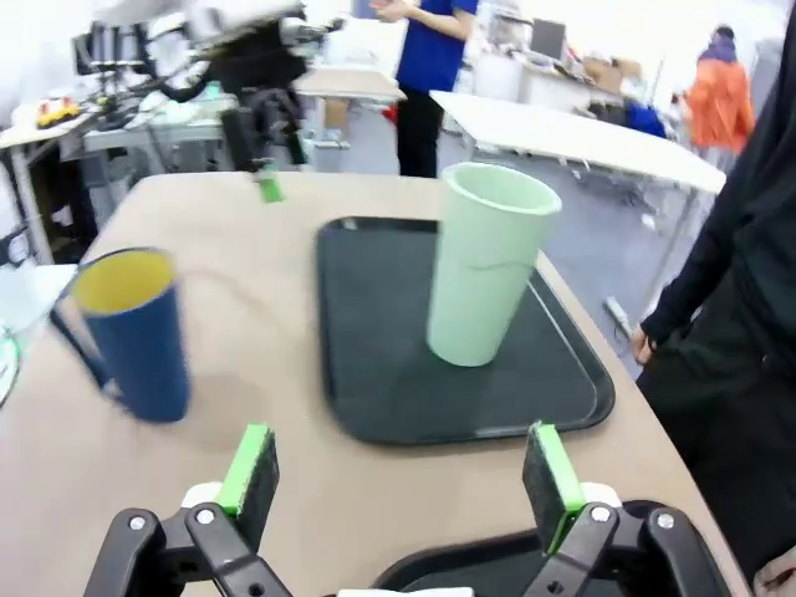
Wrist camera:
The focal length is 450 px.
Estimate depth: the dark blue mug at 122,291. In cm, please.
28.2 cm
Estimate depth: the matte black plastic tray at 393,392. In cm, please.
36.3 cm
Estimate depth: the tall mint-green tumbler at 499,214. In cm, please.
29.2 cm
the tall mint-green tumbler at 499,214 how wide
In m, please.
0.075 m
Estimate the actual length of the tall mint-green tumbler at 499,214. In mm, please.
169 mm
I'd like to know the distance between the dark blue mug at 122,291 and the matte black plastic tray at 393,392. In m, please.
0.226 m
